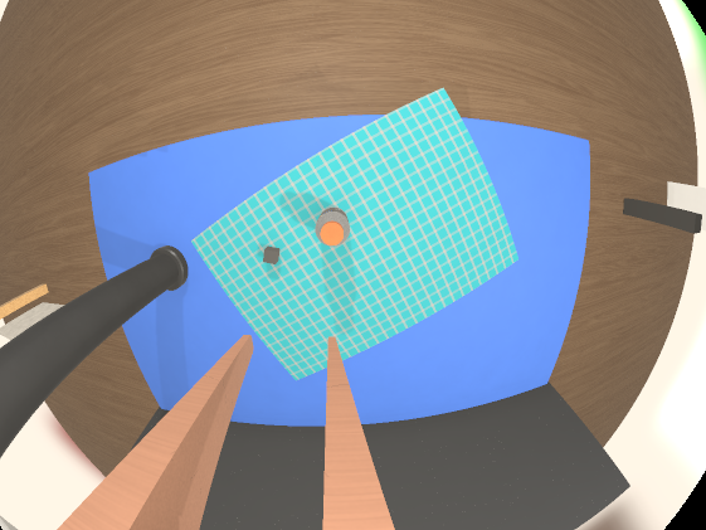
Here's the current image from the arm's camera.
Of the two, the bottle seen at [332, 227] and the block seen at [271, 254], which is closest to the camera?

The bottle

Along the viewing direction, how far away is the spot at pixel [463, 134], in cm? A rough figure will do.

41 cm

Depth to the spot at pixel [334, 236], please. Answer in cm. A rough figure will do.

34 cm

How long would a straight line from the block seen at [271, 254] to the bottle seen at [332, 227] be, in cm? A rough figure will do.

15 cm

If you stretched a string from the spot at pixel [151, 116] straight to the spot at pixel [62, 254], how long would it be, in cm? A rough figure will do.

124 cm

Which is more close to camera, the spot at pixel [121, 335] or the spot at pixel [380, 263]?

The spot at pixel [380, 263]

Depth reading at the spot at pixel [62, 254], in cm? A rough figure will do.

105 cm

So how far away from us is the spot at pixel [151, 116] in this picture, in cm? A rough figure will do.

89 cm

